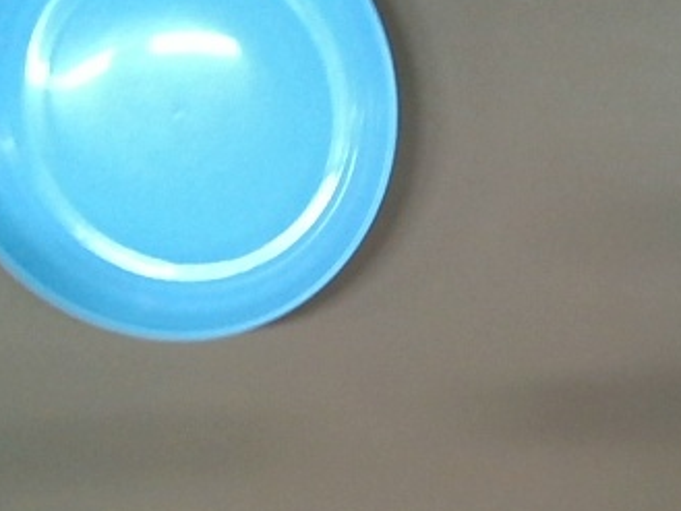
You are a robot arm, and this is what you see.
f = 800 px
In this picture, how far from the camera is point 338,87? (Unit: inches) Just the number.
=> 14.2
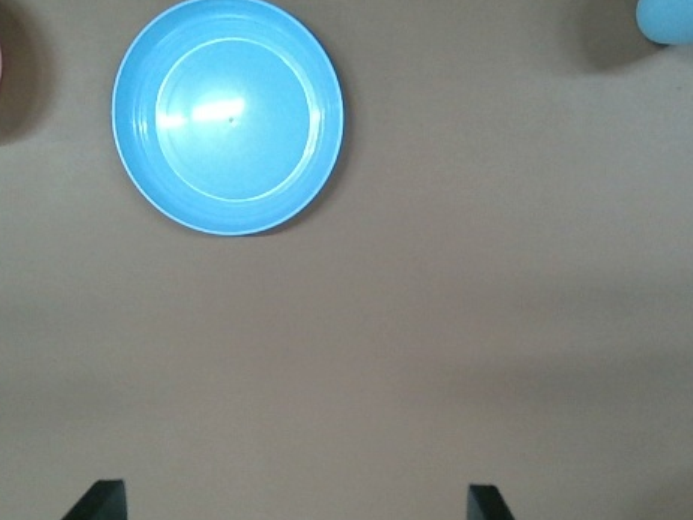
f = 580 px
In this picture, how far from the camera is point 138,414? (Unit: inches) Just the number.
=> 22.0
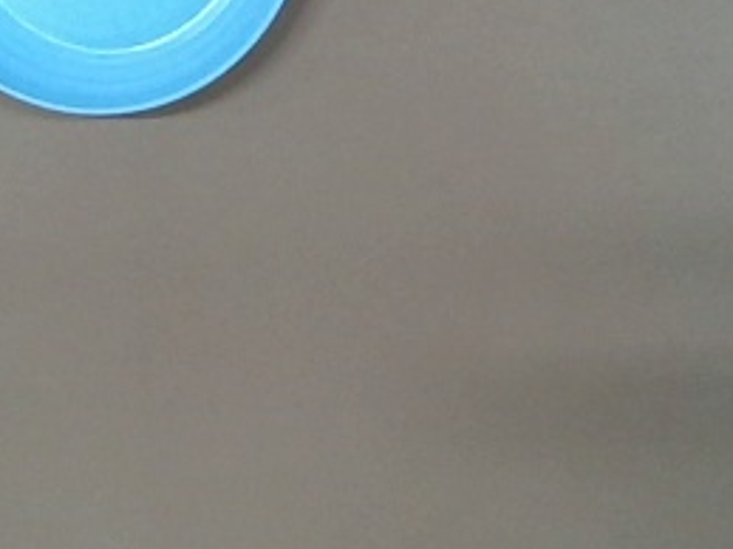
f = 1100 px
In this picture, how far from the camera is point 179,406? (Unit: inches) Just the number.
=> 22.3
